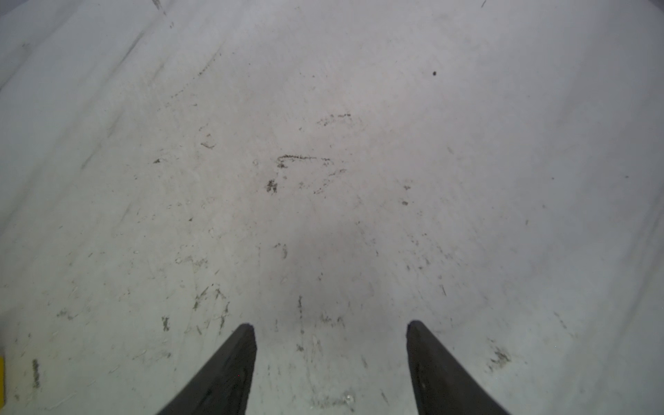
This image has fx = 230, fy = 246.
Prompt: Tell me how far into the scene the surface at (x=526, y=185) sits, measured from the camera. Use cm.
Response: 12.8 centimetres.

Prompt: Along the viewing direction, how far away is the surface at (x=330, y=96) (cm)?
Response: 15.5 centimetres.

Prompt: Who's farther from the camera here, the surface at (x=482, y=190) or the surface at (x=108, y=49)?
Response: The surface at (x=108, y=49).

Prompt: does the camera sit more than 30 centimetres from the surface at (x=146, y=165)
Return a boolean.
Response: False

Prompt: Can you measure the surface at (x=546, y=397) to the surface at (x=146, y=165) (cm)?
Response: 25.5 centimetres.

